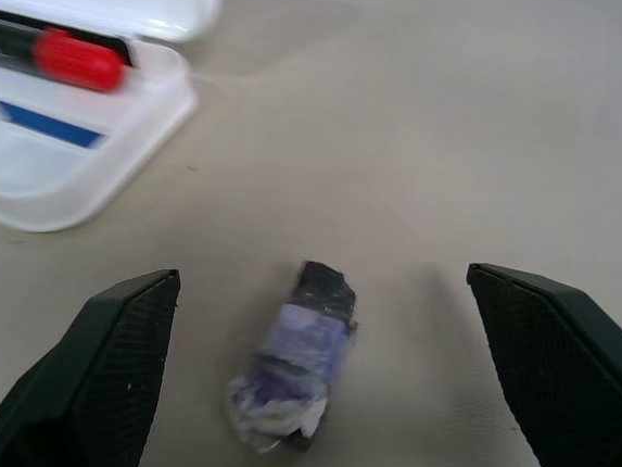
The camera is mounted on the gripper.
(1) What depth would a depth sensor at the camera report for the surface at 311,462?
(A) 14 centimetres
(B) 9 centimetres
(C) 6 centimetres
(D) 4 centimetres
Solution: B
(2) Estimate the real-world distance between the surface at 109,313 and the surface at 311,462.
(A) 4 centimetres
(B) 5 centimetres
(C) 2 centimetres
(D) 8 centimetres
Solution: B
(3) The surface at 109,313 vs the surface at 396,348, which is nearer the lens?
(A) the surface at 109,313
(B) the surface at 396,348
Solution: A
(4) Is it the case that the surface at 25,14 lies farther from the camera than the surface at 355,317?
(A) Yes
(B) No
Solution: A
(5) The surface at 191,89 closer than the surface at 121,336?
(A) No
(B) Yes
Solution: A
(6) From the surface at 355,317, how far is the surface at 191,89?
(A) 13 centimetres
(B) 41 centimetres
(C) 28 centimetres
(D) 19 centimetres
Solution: A
